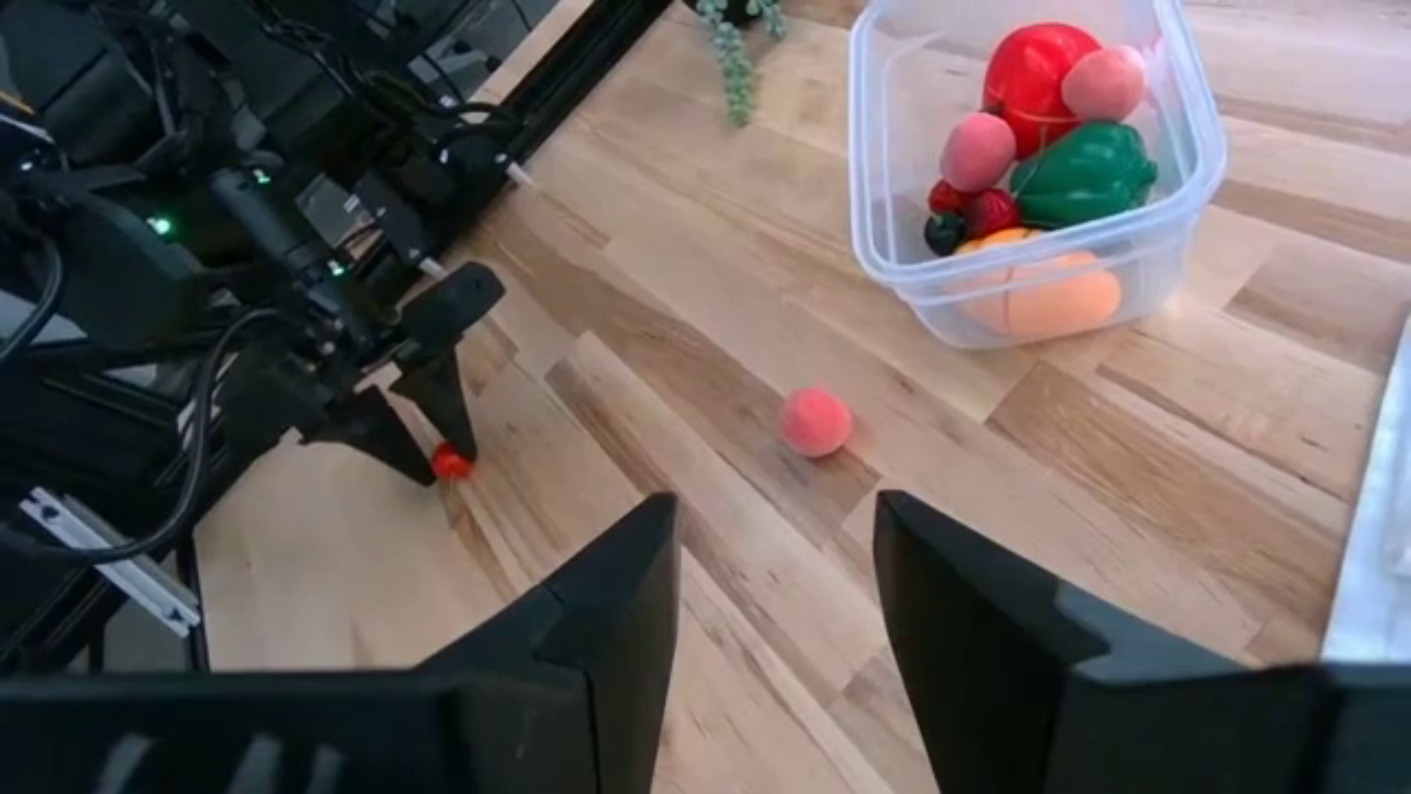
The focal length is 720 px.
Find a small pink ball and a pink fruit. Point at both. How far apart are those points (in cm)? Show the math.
Small pink ball: at (816, 422), depth ≈ 32.7 cm
Pink fruit: at (977, 155), depth ≈ 32.1 cm
Offset in the image plane ≈ 13.9 cm
Depth offset = 32.7 − 32.1 = 0.6 cm
Distance = √(offset in the image plane² + depth offset²) = √(13.9² + 0.6²) = 13.9 cm
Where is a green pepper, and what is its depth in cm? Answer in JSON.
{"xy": [1085, 179], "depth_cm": 28.9}
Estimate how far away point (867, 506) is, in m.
0.32
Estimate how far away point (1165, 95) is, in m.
0.26
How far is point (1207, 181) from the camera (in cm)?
21.9
